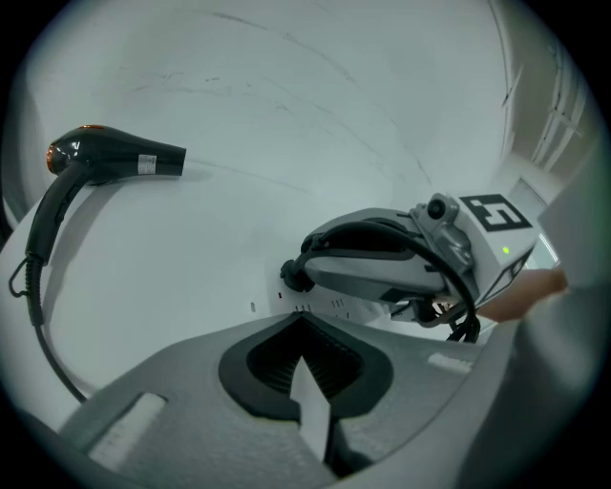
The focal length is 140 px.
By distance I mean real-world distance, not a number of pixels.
The straight-line distance between the spot at x=202, y=333 and the spot at x=408, y=128 is 657 millimetres.
The scene depth at the spot at x=215, y=152 is 255 millimetres.
When the spot at x=205, y=218 and the spot at x=408, y=128 are compared by camera distance, the farther is the spot at x=408, y=128.
